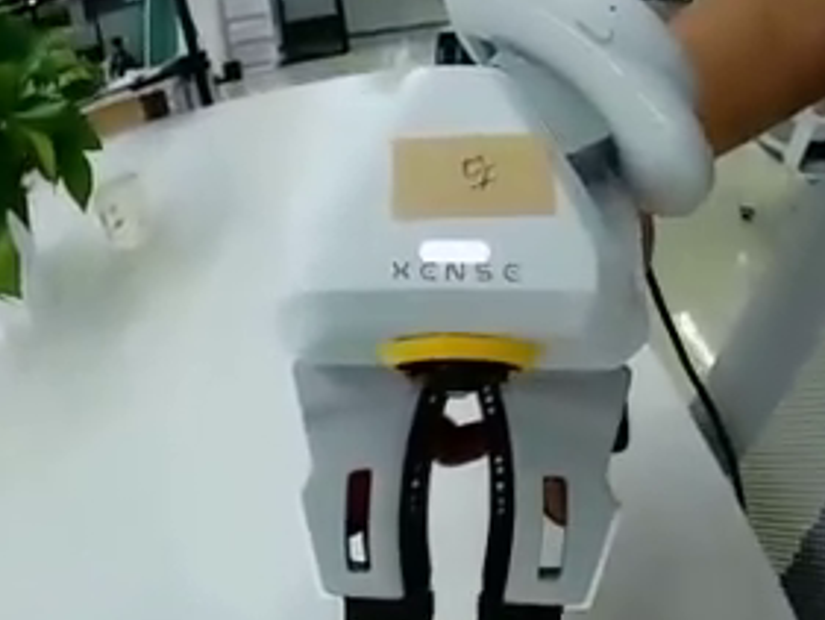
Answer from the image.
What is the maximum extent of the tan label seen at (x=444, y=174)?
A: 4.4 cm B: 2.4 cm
B
